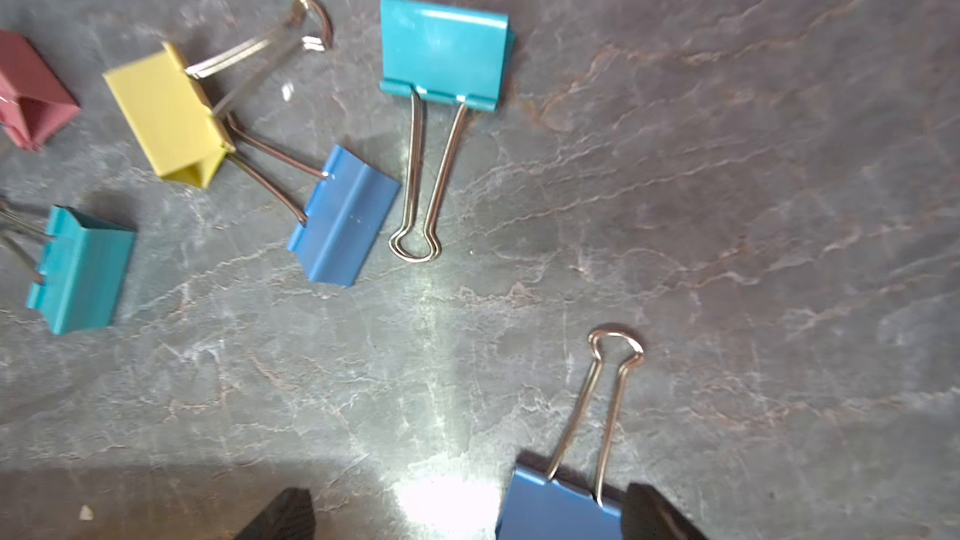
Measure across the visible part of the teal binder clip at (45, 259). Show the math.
Real span ≈ 5.0 cm
Opposite edges: (32, 308), (60, 207)
Span in pixels = √((60 - 32)² + (308 - 207)²) = 105 px
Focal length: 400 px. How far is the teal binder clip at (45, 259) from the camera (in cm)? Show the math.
Depth = focal length · real span / span in pixels = 400 · 5.0 / 105 = 19.0 cm
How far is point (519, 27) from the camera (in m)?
0.17
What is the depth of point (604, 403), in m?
0.17
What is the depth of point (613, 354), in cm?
16.7
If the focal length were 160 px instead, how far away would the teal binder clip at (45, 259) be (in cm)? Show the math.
Depth = focal length · real span / span in pixels = 160 · 5.0 / 105 = 7.6 cm
